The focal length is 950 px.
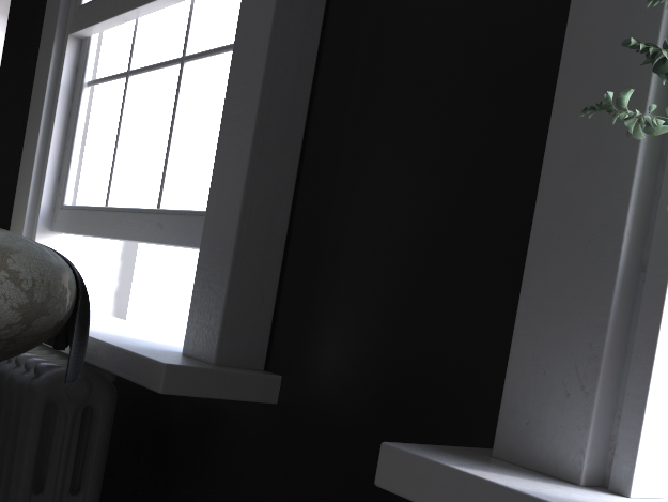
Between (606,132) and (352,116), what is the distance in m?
0.88

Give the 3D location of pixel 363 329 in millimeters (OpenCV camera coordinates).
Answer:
(63, 163, 1971)

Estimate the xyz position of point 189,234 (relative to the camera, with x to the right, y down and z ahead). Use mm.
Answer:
(-391, -42, 2602)

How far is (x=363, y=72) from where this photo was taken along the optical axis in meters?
2.14

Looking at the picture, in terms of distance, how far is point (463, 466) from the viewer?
4.18ft

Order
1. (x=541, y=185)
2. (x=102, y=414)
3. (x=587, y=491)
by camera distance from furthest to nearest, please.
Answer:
(x=102, y=414), (x=541, y=185), (x=587, y=491)

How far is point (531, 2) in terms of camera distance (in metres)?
1.73

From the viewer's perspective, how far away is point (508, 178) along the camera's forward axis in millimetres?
1696

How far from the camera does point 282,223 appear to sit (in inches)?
89.5

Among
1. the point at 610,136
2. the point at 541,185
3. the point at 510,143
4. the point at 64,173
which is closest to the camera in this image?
the point at 610,136

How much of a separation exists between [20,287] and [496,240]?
0.83 meters

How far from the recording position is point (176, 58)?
2923mm

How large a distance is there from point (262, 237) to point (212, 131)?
0.53 meters

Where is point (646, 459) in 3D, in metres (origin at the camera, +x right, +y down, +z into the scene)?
(0.42, 0.28, 1.25)

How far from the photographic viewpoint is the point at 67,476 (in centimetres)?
254

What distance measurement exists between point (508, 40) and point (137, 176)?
1599 mm

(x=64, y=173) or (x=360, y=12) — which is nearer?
(x=360, y=12)

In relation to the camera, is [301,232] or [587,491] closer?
[587,491]

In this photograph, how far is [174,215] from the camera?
8.86 ft

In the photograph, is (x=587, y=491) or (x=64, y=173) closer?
(x=587, y=491)

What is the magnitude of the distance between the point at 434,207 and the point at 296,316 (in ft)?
1.65

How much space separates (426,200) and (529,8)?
403 mm

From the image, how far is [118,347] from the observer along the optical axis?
2267mm
